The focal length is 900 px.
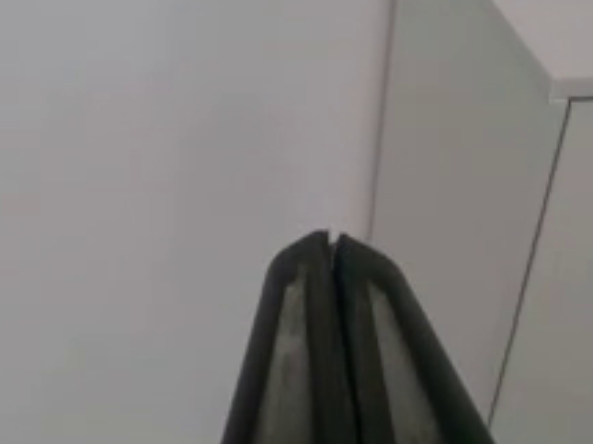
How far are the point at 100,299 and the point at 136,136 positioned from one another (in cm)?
17.6

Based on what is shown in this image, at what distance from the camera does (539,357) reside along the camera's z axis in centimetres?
50.2

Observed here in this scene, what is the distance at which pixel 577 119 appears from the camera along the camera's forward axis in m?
0.414

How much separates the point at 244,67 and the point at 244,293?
0.731 ft

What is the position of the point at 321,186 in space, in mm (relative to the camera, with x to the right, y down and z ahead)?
(21, -30, 793)

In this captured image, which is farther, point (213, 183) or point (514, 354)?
point (213, 183)

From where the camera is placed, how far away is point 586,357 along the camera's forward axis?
20.14 inches

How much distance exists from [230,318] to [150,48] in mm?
285

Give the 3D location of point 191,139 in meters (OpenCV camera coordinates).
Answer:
(-0.087, -0.067, 0.746)

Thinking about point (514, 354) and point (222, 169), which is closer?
point (514, 354)

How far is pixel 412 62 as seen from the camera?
0.646 metres

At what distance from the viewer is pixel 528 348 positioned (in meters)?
0.495

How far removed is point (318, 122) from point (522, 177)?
321mm

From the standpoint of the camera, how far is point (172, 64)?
708 millimetres

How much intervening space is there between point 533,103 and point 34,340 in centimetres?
57.5

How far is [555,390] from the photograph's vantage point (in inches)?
20.60

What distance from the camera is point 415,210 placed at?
659 mm

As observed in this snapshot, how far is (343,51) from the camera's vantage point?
722 millimetres

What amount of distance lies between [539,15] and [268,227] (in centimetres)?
39.1

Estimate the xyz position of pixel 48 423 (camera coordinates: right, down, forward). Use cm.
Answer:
(-25.9, 20.9, 91.7)
